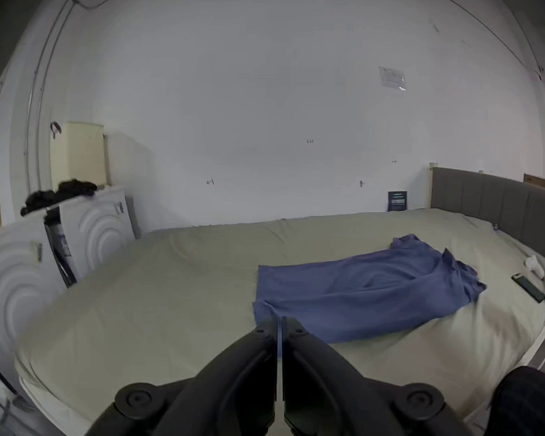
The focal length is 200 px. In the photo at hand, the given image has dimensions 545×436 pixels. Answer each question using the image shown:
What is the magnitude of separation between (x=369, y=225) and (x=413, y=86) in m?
1.224

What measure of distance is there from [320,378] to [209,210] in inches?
50.73

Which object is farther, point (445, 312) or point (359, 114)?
point (359, 114)

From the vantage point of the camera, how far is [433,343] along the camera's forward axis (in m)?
0.242

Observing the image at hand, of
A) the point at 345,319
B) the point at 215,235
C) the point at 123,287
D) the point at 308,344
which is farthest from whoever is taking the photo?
the point at 215,235

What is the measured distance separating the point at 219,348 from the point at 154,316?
213mm

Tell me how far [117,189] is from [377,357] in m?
1.462

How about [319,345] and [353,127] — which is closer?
[319,345]

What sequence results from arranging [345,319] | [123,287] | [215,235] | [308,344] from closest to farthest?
[308,344] → [345,319] → [123,287] → [215,235]

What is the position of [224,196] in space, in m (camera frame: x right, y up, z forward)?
(-0.309, 0.139, 1.241)

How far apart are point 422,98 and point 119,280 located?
2.137m

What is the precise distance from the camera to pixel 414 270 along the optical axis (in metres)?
0.478

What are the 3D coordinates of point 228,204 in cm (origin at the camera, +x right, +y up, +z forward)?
(-28.4, 8.8, 125.2)

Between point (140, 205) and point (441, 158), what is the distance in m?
2.366

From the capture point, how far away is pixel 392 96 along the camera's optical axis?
3.545 feet

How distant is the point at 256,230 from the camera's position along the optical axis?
1011 millimetres

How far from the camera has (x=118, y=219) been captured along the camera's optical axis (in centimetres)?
99.9

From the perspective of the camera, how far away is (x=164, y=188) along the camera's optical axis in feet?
4.004

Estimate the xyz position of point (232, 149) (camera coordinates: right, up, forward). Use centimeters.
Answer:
(-25.1, 42.7, 117.3)

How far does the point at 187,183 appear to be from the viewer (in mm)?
1216

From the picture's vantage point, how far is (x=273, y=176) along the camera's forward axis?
3.992 ft

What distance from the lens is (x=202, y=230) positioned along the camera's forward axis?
1.083m

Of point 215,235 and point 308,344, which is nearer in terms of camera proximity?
point 308,344
